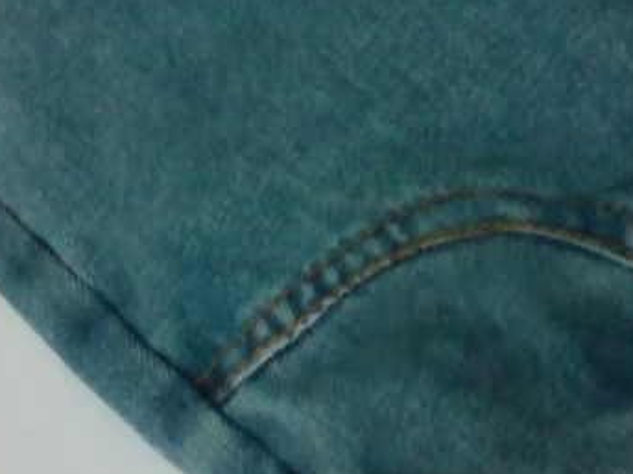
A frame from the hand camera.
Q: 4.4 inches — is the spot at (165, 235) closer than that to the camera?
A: No
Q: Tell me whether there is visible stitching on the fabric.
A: Yes, there is a curved band of stitching on the fabric.
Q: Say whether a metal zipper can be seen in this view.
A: No, none is visible.
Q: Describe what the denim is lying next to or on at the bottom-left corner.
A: The denim is on a plain pale surface, which shows at the bottom-left corner.
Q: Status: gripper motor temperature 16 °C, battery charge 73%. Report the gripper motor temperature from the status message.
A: 16 °C
